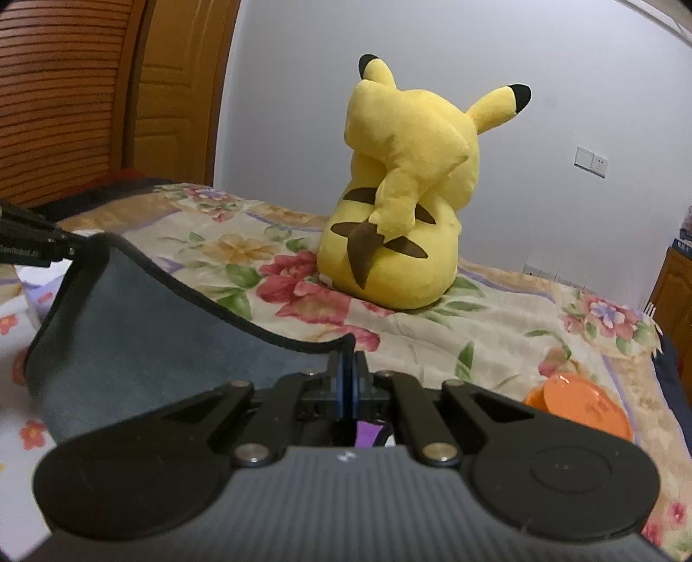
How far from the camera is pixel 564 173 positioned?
3.660 feet

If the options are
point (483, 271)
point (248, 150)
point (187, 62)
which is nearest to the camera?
point (483, 271)

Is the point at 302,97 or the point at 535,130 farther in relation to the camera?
the point at 302,97

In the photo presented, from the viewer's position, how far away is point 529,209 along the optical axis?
48.89 inches

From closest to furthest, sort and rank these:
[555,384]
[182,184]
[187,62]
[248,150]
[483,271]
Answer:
[555,384] → [483,271] → [182,184] → [187,62] → [248,150]

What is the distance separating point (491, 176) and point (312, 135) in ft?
2.90

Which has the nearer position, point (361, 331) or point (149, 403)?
point (149, 403)

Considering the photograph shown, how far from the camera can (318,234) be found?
0.72m

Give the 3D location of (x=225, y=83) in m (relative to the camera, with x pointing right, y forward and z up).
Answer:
(-0.730, 1.521, 1.189)

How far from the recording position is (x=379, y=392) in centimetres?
9.2

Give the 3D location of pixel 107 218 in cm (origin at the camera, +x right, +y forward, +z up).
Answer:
(-53.1, 55.0, 14.5)

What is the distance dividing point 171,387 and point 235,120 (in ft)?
5.99

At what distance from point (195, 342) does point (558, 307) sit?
2.211 ft

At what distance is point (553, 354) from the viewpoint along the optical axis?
0.45m

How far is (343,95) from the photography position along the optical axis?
1.35 metres

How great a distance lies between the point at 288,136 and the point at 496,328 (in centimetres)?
145.2

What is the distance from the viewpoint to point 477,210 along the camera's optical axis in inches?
52.65

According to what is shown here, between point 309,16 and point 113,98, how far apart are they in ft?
3.83

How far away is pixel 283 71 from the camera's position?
138.8cm

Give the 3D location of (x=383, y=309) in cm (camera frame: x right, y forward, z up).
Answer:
(5.3, 48.2, -3.8)

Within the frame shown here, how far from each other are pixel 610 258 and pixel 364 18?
1.64m

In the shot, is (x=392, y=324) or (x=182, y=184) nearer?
(x=392, y=324)

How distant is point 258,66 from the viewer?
142.1 cm
